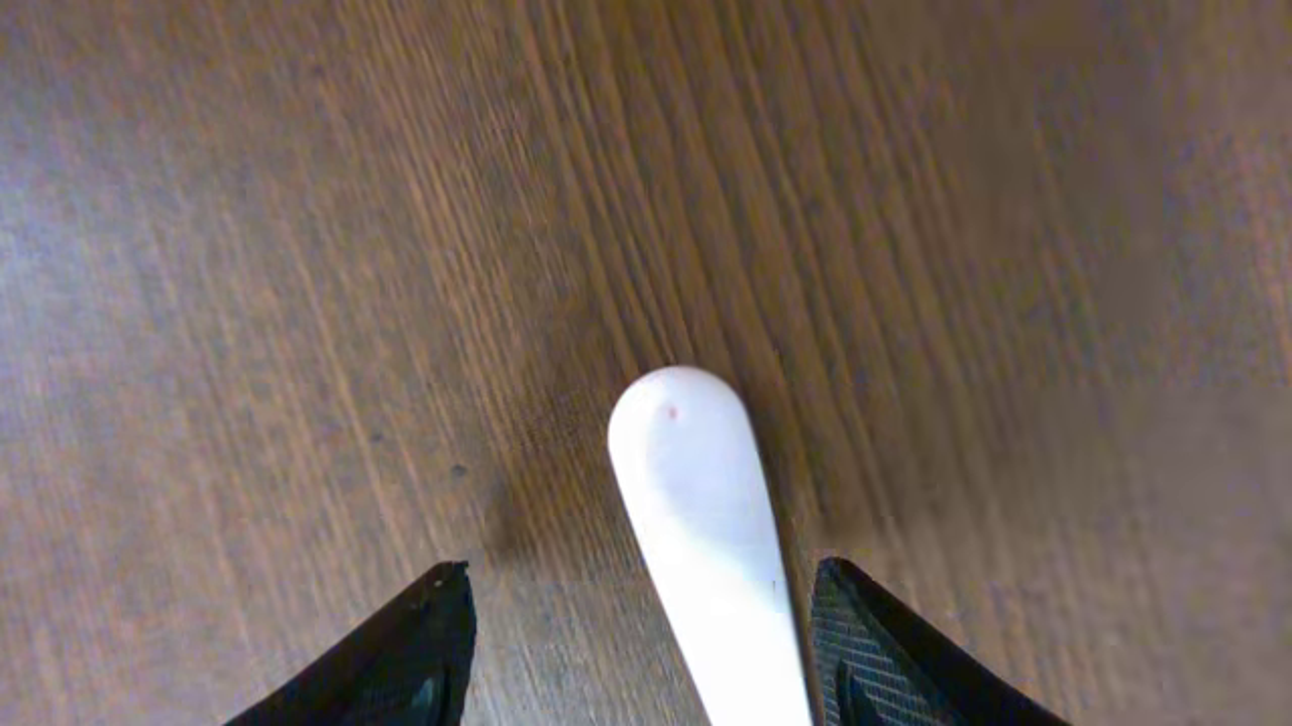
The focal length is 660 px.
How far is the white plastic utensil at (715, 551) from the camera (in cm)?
10.6
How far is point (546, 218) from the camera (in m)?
0.11
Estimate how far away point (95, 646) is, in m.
0.10
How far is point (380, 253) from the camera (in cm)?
10.6
